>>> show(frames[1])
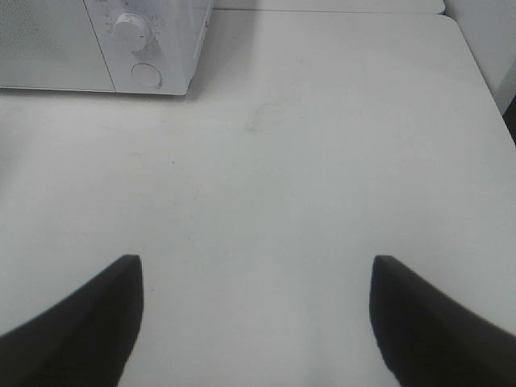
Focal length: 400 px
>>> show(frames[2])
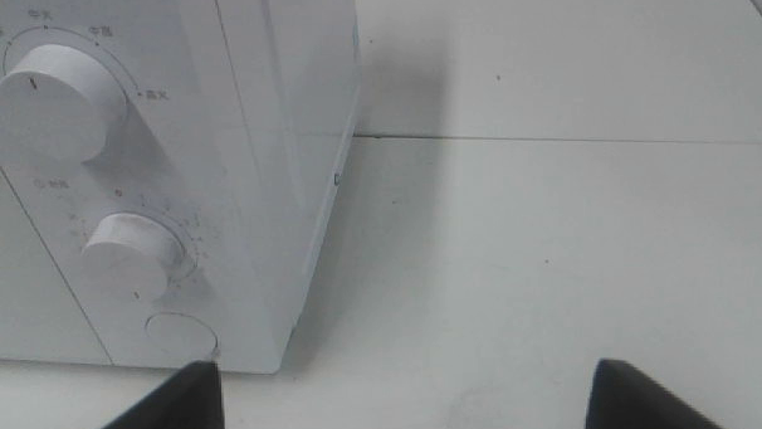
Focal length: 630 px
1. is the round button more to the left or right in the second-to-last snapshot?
left
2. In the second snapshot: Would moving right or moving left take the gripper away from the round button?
right
